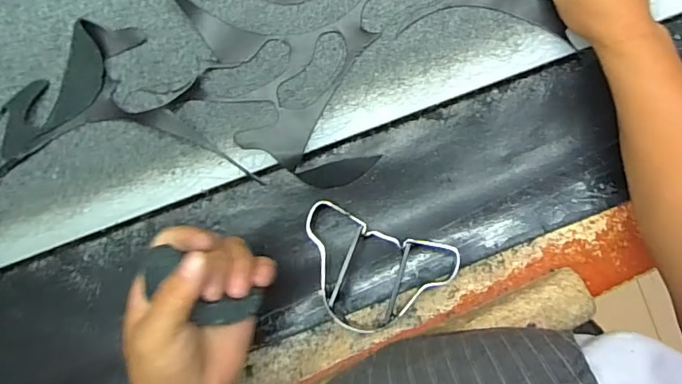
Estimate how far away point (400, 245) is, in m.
0.408
